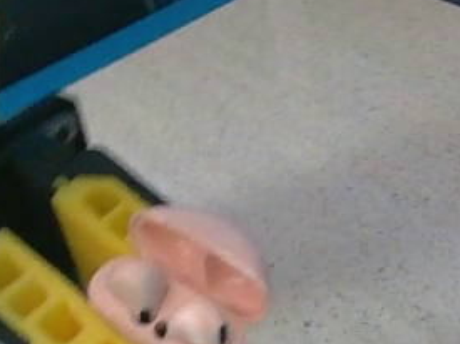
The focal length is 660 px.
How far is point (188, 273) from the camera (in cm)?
18.7
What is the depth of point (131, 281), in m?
0.18
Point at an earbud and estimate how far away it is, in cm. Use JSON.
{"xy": [138, 284], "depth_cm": 17.7}
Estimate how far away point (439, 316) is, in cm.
46.2
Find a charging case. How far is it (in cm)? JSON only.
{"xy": [211, 264], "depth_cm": 18.5}
